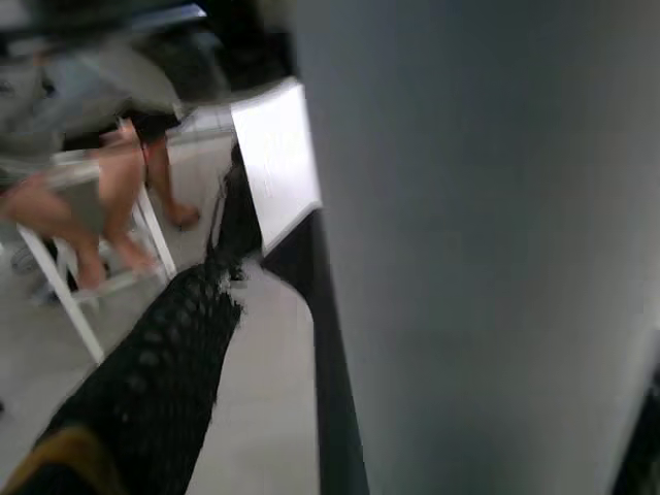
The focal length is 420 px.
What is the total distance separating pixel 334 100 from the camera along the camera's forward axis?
0.05 m

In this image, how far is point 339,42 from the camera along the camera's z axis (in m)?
0.05

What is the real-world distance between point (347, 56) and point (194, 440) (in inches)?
2.58

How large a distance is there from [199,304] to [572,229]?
2.50 inches

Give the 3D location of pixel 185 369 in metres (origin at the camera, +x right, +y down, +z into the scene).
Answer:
(-0.024, 0.021, 0.071)

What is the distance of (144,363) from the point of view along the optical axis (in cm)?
6.6

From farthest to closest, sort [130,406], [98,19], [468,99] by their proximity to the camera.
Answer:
[98,19] > [130,406] > [468,99]

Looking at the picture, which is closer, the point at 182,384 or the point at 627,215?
the point at 627,215

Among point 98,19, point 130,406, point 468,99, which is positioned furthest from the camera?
point 98,19

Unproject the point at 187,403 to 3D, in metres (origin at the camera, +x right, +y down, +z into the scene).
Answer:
(-0.024, 0.027, 0.071)

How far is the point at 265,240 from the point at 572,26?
52.2 centimetres

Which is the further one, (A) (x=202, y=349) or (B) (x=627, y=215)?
(A) (x=202, y=349)

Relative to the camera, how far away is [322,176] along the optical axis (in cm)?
5.5

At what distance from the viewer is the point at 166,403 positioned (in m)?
0.07

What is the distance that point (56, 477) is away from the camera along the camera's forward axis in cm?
5.5

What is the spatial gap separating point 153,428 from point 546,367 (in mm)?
58

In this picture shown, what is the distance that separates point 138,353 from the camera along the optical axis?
67 mm

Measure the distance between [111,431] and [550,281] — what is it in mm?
63

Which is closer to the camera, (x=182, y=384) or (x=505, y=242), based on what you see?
(x=505, y=242)

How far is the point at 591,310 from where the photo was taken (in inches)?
2.00

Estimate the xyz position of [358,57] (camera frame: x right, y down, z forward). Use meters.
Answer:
(0.003, -0.020, 0.045)

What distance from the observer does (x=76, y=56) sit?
99 mm
